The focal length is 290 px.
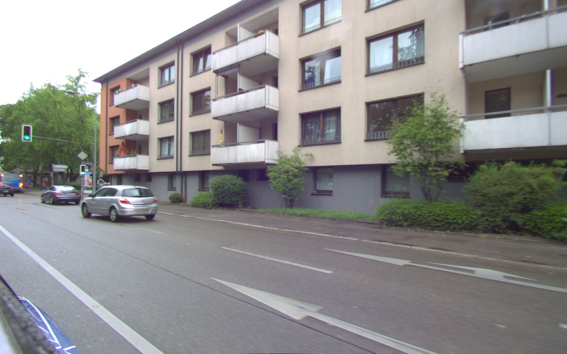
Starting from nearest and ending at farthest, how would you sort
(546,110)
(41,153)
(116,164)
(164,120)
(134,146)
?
1. (546,110)
2. (164,120)
3. (116,164)
4. (134,146)
5. (41,153)

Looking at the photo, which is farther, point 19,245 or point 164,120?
point 164,120

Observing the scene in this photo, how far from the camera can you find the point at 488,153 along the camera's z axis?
9.99 metres

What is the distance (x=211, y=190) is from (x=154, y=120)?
28.5 feet

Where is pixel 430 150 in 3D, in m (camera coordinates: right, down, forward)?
(4.90, -0.81, 9.57)

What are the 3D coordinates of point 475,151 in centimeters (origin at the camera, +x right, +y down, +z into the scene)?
(660, -81, 989)

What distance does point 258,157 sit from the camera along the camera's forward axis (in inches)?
600

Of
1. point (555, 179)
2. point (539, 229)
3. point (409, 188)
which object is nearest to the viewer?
point (555, 179)

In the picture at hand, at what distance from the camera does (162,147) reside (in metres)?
23.8

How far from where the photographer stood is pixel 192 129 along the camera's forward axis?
20.5 metres

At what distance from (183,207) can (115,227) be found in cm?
911

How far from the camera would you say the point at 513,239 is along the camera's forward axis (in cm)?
822

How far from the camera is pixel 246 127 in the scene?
55.5ft

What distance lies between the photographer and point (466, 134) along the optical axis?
958cm

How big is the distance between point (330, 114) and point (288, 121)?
2206mm

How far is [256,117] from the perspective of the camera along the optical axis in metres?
17.1

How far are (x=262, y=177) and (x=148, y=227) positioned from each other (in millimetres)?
7786

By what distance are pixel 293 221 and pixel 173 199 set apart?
12.3 meters

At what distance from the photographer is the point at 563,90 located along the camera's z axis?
31.6 ft

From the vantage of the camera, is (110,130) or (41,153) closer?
(110,130)

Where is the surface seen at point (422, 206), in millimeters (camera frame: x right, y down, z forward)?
(4828, 983, 9949)

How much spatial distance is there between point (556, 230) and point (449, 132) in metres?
3.72

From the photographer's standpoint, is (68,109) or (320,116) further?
(68,109)
